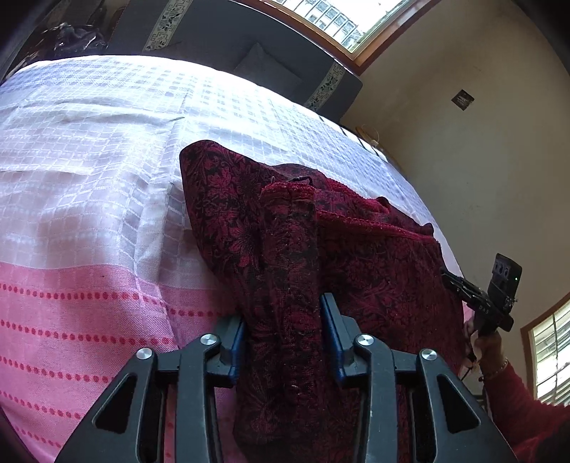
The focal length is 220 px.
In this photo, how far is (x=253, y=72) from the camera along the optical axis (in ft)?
2.732

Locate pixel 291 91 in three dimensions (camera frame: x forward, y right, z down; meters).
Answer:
(1.001, 0.027, -0.824)

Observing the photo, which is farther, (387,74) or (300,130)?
(387,74)

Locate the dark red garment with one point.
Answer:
(356,249)

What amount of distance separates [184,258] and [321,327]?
8.3cm

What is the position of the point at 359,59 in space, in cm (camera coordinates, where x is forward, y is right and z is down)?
(116.8, 55.3, -138.2)

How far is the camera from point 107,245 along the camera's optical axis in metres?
0.082

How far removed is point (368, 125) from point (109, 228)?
2086mm

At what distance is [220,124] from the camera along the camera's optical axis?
0.228 metres

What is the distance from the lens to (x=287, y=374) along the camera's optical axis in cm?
8.4

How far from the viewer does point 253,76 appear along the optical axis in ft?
2.788

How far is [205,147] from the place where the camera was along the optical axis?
0.112 m

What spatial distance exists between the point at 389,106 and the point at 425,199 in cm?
90.0

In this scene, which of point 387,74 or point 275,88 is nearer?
point 275,88

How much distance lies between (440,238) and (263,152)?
0.675 m

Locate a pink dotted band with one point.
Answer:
[71,321]

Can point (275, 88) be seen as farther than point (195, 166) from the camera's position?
Yes

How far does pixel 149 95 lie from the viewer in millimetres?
184

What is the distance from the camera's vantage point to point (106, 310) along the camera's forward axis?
6.7 centimetres
